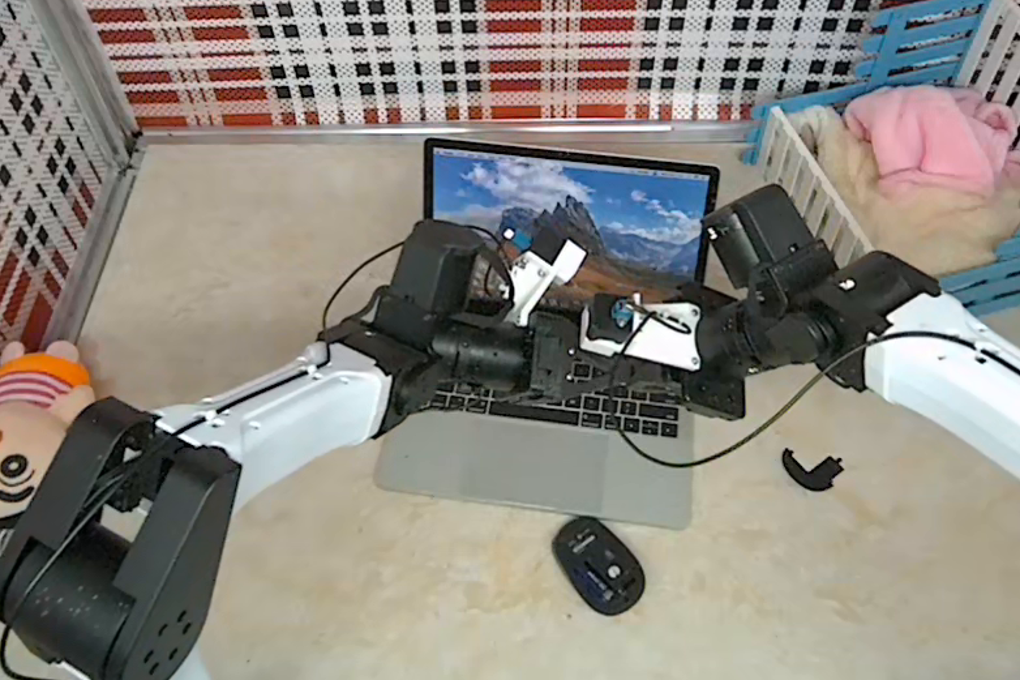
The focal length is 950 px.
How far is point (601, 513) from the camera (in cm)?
90.8
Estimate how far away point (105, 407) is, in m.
0.511
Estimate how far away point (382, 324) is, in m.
0.733
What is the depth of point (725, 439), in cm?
96.2
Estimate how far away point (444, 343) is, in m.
0.753
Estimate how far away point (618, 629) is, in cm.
84.5
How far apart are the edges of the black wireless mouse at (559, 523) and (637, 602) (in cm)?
9.7
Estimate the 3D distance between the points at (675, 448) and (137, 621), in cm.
60.2
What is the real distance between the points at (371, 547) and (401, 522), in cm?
3.5
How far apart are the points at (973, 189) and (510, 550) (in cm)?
61.4
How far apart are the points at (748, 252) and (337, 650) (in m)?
0.509
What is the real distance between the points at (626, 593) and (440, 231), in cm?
36.5
